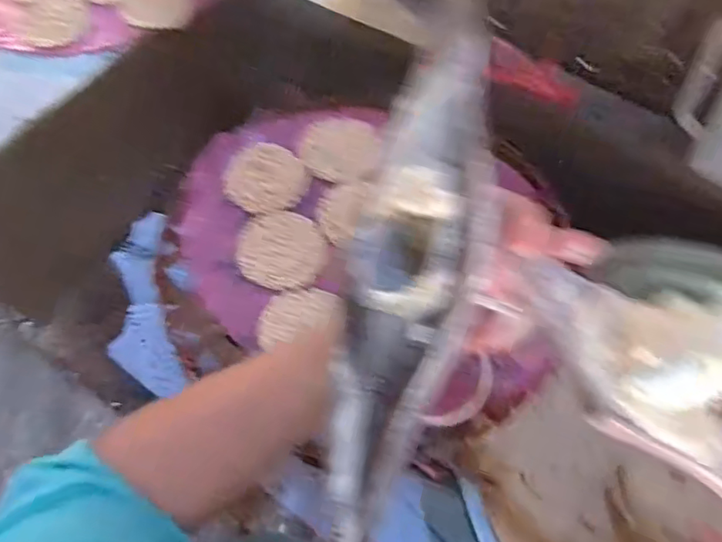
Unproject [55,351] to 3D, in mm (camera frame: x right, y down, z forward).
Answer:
(-404, 106, 716)

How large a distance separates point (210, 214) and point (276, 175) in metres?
0.079

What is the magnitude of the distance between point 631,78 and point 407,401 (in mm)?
725

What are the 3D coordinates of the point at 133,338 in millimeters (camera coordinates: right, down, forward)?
(-289, 85, 695)

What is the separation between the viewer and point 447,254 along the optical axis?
216mm

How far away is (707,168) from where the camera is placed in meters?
0.717

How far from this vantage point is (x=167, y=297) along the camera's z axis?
0.512 meters

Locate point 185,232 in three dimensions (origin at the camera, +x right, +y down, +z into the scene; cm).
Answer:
(-17.2, -3.7, 54.0)

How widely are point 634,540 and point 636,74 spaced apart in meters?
0.571

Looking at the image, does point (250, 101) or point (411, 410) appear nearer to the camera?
point (411, 410)

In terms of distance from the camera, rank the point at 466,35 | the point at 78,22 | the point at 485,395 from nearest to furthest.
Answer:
the point at 485,395, the point at 78,22, the point at 466,35

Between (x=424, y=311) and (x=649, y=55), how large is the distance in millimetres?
696

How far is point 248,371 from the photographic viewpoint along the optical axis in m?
0.330

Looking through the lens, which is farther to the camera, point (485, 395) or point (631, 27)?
point (631, 27)

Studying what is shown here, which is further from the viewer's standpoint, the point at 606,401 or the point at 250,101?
the point at 250,101

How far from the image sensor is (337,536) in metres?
0.209

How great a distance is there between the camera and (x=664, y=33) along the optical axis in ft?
2.370

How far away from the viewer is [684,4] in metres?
0.689

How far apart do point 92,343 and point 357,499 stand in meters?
0.621

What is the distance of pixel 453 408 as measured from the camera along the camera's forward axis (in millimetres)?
452

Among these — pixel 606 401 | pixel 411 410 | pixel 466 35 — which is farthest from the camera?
pixel 466 35

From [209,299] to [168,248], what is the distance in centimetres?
6.4

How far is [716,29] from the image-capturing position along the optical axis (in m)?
0.606
